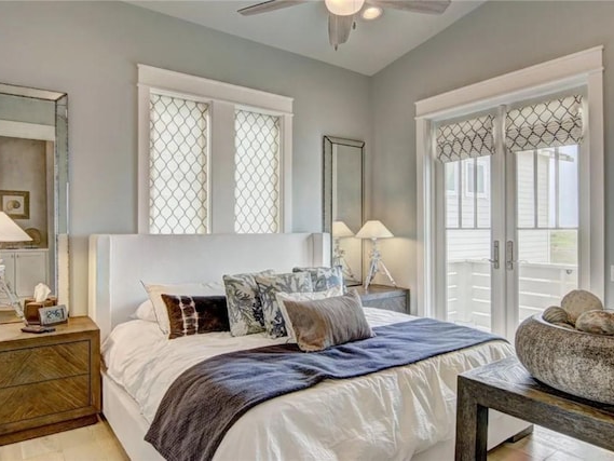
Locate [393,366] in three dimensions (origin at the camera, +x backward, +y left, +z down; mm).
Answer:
(-2055, -412, 650)

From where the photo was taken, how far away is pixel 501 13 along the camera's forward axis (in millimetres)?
3736

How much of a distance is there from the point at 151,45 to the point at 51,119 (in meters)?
1.00

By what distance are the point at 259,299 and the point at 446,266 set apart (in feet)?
7.45

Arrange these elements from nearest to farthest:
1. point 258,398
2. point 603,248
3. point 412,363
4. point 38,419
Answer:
point 258,398 → point 412,363 → point 38,419 → point 603,248

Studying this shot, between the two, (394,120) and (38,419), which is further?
(394,120)

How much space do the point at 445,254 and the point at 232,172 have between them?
2.23 m

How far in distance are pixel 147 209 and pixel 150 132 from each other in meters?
0.64

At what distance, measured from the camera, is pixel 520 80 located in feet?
11.7

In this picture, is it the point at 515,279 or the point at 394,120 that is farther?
the point at 394,120

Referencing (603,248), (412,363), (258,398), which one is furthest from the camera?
(603,248)

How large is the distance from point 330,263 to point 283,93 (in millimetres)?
1767

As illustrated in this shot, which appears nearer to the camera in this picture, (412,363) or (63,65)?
(412,363)

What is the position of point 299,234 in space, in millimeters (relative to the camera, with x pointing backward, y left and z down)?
(-4128, 74, 42)

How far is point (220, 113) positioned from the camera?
3.78 meters

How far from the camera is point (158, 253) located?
3361 millimetres

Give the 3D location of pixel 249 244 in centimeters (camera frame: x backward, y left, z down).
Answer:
(-382, 51, 13)

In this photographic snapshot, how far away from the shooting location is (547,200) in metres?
3.53

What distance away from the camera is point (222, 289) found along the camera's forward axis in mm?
3201

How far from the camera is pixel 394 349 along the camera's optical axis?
2.32 meters

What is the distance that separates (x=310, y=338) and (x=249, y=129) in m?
2.38

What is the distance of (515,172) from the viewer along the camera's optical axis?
375cm

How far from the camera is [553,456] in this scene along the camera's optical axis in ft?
8.09
